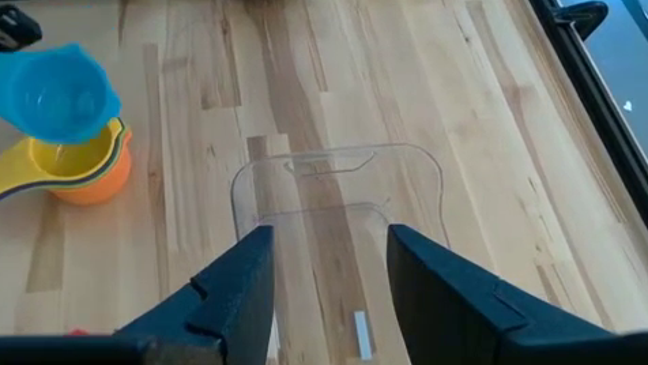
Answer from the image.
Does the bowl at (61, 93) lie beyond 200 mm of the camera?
yes

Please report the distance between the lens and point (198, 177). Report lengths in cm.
roughly 44.1 cm

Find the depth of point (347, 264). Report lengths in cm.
roughly 43.0 cm

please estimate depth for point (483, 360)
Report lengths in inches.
roughly 2.6 in

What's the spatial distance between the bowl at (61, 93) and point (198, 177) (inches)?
roughly 6.5 in

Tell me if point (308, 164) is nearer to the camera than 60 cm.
yes

